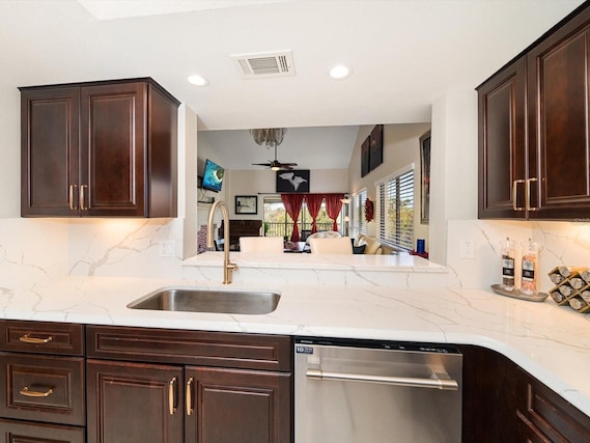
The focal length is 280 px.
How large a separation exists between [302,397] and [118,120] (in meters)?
1.63

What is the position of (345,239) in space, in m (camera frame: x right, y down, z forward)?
(0.44, 0.15, 2.43)

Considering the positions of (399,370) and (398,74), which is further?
(398,74)

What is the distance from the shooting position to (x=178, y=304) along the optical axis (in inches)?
65.4

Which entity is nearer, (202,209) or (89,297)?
(89,297)

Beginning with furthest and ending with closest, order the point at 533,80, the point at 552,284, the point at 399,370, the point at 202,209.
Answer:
the point at 202,209 > the point at 552,284 > the point at 533,80 > the point at 399,370

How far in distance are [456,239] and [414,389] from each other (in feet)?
3.15

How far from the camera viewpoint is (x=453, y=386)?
100cm

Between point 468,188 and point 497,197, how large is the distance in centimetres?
25

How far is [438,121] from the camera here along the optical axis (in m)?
1.80

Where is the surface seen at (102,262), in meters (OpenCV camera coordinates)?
(-1.31, 0.28, 1.81)

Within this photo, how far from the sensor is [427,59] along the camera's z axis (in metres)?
1.36

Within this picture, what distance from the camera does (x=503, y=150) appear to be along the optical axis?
1.41m

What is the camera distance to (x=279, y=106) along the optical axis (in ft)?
6.02

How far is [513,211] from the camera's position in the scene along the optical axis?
52.1 inches

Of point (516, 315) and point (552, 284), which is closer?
point (516, 315)

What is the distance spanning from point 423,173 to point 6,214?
323 cm

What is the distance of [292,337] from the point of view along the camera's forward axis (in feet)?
3.56

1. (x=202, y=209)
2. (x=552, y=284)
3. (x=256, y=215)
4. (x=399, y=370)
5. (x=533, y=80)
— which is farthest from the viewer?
(x=256, y=215)

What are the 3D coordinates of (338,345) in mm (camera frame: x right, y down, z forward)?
(163, 472, 1059)

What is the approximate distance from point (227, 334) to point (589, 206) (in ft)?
4.46

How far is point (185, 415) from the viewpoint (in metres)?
1.09

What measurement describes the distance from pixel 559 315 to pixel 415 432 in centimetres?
79
